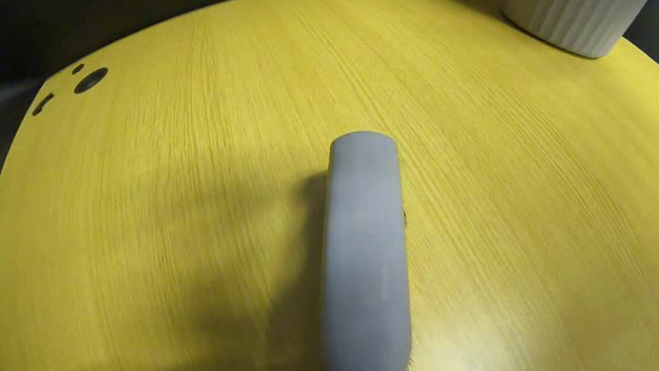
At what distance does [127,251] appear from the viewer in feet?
0.630

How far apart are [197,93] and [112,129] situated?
0.095 meters

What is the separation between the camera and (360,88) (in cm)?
26.6

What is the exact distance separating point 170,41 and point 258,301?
38.6cm

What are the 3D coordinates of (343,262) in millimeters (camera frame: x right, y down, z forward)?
(5, 35, 127)

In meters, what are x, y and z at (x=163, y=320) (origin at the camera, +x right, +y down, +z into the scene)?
(-0.105, 0.088, 0.164)

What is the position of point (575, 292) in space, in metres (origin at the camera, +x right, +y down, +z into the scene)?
(0.160, 0.074, 0.156)

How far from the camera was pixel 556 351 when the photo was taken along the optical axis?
136mm

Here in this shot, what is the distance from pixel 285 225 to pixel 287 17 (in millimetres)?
312

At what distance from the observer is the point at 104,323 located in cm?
16.3

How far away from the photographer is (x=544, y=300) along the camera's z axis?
0.157m

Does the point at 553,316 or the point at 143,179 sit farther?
the point at 143,179

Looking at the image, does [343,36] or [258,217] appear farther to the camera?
[343,36]

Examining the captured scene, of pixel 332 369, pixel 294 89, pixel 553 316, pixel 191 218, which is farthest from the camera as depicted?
pixel 294 89

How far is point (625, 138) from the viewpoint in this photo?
0.764 feet

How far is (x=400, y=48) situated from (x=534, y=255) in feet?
0.843

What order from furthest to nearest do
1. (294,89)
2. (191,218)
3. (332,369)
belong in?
(294,89), (191,218), (332,369)

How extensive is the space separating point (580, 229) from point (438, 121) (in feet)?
0.473

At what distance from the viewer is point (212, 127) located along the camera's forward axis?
0.248 meters

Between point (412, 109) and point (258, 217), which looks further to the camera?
point (412, 109)

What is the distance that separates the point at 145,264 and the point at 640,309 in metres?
0.358

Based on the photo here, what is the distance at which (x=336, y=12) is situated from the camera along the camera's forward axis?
1.178 ft

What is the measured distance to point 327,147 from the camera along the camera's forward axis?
0.750ft
